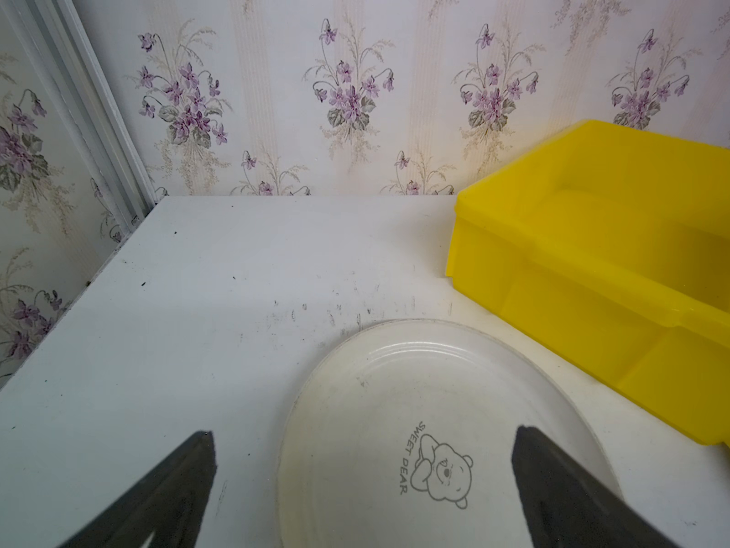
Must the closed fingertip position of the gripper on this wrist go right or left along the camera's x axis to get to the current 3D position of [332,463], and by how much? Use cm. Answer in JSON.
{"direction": "left", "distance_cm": 2.1}

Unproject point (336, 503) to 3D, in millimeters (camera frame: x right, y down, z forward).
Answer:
(-18, 132, 190)

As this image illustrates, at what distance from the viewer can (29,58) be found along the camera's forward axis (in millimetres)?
327

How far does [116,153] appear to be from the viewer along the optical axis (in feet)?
1.360

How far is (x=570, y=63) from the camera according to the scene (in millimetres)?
433

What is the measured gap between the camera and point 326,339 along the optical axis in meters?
0.280

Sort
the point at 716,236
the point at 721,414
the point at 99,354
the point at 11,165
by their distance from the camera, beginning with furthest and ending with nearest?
1. the point at 716,236
2. the point at 11,165
3. the point at 99,354
4. the point at 721,414

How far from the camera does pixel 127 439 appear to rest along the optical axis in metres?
0.215

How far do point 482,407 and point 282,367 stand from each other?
161 mm

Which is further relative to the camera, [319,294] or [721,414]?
[319,294]

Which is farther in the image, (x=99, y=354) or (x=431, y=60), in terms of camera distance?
(x=431, y=60)

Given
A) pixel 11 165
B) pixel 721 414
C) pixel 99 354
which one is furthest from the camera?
pixel 11 165

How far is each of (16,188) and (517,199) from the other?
54.9cm

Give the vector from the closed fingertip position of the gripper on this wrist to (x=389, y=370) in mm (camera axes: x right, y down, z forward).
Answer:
(20, 24, 159)

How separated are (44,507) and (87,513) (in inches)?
1.09

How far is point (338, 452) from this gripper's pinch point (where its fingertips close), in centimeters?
13.4

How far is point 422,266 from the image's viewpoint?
0.355 metres

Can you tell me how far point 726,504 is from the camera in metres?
0.192

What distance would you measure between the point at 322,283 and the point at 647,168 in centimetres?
45.9

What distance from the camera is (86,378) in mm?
248

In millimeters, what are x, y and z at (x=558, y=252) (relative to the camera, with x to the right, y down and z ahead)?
(135, -14, 213)

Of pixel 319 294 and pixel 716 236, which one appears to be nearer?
pixel 319 294

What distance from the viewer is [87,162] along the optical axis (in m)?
0.399

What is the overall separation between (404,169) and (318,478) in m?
0.413

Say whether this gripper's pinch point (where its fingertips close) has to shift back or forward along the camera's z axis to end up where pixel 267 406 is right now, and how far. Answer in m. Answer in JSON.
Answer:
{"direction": "forward", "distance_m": 0.141}

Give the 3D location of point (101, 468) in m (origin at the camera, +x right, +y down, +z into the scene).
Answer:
(-0.171, 0.118, 0.202)

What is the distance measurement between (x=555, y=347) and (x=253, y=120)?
0.457 m
